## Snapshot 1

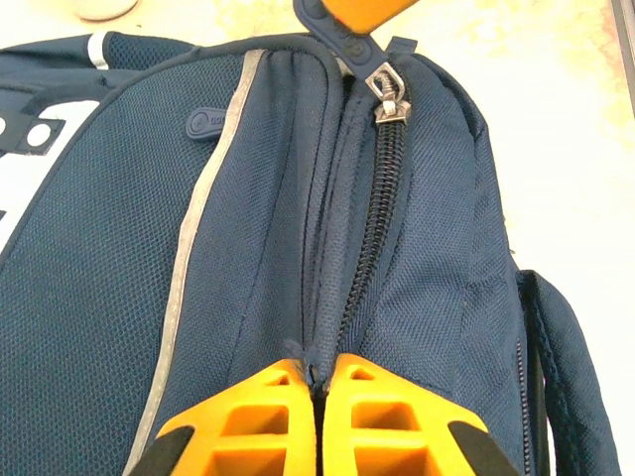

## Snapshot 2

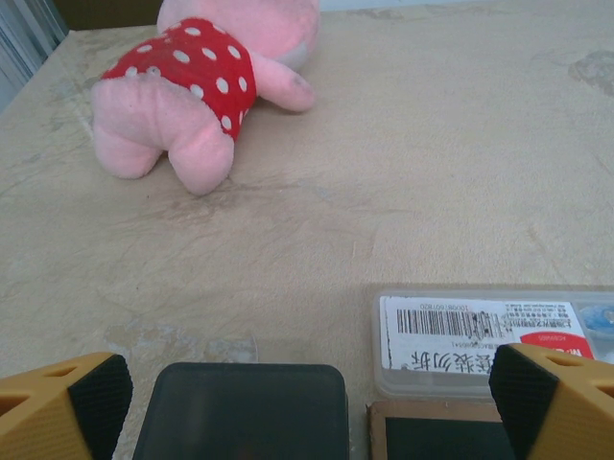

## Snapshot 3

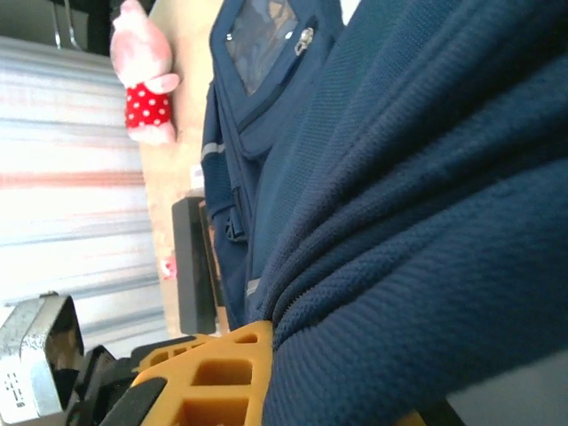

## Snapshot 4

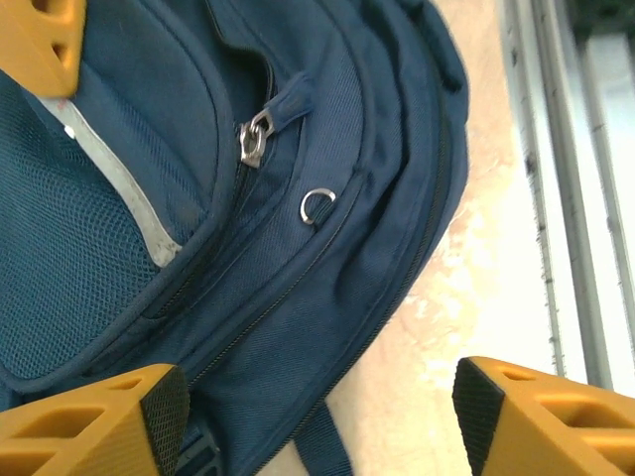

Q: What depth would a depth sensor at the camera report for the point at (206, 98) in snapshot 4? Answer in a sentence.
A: The point at (206, 98) in snapshot 4 sits about 12.3cm away.
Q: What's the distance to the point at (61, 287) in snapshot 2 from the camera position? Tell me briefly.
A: 19.3cm.
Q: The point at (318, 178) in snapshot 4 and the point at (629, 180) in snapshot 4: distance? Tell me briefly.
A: Just about 19.1cm.
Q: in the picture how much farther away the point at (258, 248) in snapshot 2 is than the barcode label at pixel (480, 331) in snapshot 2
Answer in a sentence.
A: The gap is 5.3cm.
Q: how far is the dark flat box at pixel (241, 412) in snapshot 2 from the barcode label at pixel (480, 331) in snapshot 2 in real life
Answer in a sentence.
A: It's about 9.5cm.
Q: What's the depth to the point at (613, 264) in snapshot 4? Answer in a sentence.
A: I'd say 20.5cm.
